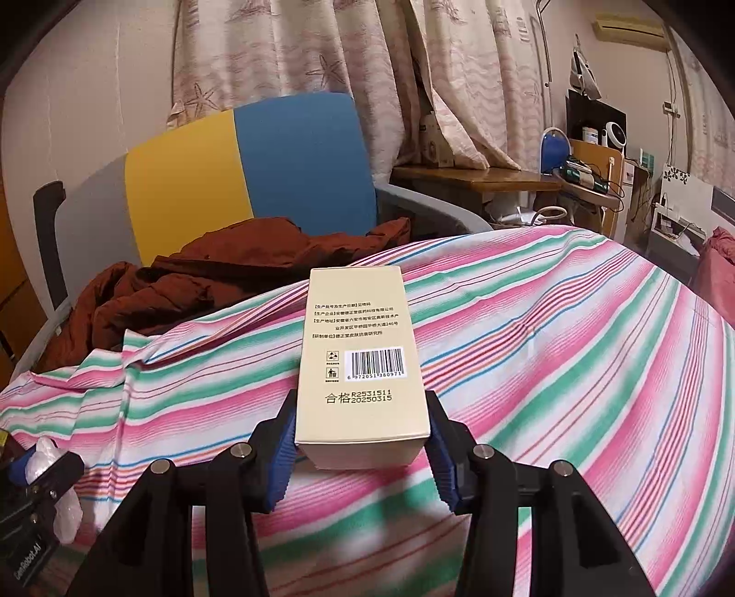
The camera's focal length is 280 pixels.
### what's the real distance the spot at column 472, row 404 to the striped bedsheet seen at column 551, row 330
11.4 cm

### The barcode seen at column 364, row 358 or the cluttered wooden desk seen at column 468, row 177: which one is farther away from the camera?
the cluttered wooden desk

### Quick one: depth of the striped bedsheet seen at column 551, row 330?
20.9 cm

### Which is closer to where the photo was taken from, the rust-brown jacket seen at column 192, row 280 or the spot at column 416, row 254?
the spot at column 416, row 254

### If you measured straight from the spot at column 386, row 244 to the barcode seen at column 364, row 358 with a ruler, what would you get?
37.1 cm

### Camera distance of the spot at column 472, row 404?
16.7 cm

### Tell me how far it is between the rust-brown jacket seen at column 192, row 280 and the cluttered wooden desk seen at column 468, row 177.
77.9 cm

